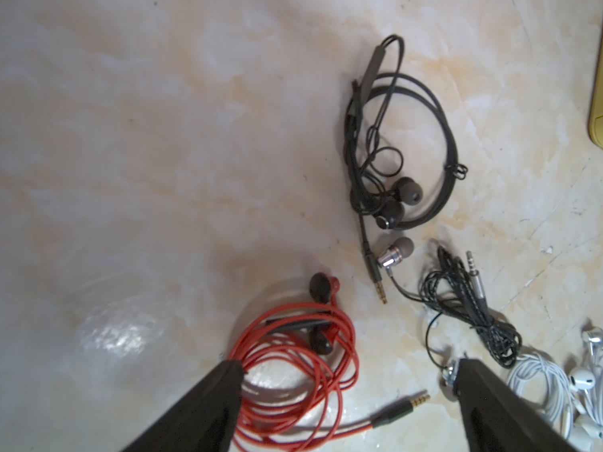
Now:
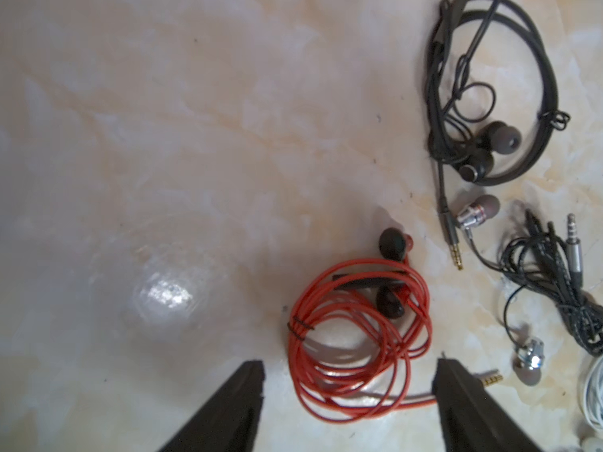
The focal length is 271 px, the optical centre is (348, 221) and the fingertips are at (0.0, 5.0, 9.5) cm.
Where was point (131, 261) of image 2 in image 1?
[65, 324]
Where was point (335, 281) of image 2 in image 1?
[268, 326]
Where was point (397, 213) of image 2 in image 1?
[325, 258]
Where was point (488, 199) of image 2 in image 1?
[404, 241]
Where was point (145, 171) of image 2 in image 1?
[79, 238]
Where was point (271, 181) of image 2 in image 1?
[205, 239]
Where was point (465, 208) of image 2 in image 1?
[385, 250]
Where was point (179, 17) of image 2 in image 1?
[114, 100]
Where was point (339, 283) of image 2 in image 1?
[272, 327]
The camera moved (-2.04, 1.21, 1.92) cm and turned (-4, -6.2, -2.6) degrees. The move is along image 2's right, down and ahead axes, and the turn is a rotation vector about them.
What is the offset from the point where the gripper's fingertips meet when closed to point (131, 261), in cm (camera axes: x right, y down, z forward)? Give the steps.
In image 1: (65, 324)
Lens distortion: small, but non-square pixels can throw off triangulation
Depth by eye ~ 10.4 cm
Right of the camera ~ -8.4 cm
Down from the camera ~ 1.4 cm
Offset = (right, down, depth) - fingertips = (-8.4, 1.4, 10.4) - (0.0, 5.0, 9.5) = (-8.4, -3.6, 0.9) cm
Between the fingers? no
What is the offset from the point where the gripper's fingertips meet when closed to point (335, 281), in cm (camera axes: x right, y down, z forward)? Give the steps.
In image 1: (268, 326)
Lens distortion: small
With the camera's turn undone = (268, 326) rotated by (4, 6.2, 2.6) degrees = (296, 300)
Disparity in x = 296 - 335 = -39 px
Pixels from centre = 296 - 348 = -52 px
Depth = (focal length * move right - pixels from centre * move ahead) / disparity = (271 * (-2.04) - (-52) * 1.92) / (-39) = (-552.84 - (-99.84)) / (-39) = -453 / (-39) = 11.6 cm
Right of the camera ~ -0.6 cm
Down from the camera ~ 2.4 cm
Offset = (right, down, depth) - fingertips = (-0.6, 2.4, 11.6) - (0.0, 5.0, 9.5) = (-0.6, -2.6, 2.1) cm
Between the fingers? no
